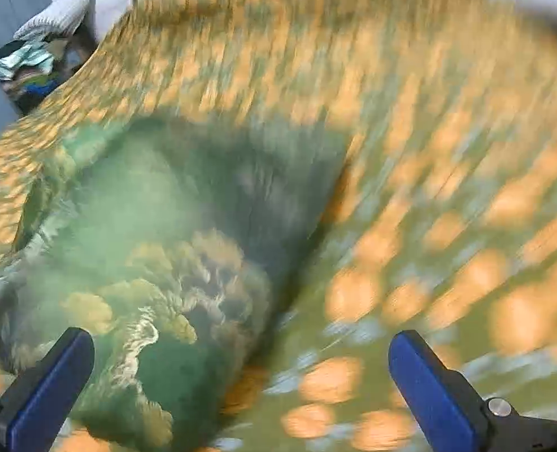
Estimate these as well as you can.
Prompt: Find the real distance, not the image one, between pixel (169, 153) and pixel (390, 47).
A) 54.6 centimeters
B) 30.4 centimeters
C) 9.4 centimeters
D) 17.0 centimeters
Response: A

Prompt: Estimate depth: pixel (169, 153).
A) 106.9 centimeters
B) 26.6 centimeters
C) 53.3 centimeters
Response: B

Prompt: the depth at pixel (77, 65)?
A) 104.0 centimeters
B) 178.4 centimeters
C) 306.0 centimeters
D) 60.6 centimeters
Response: B

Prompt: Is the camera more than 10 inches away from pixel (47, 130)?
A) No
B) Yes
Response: B

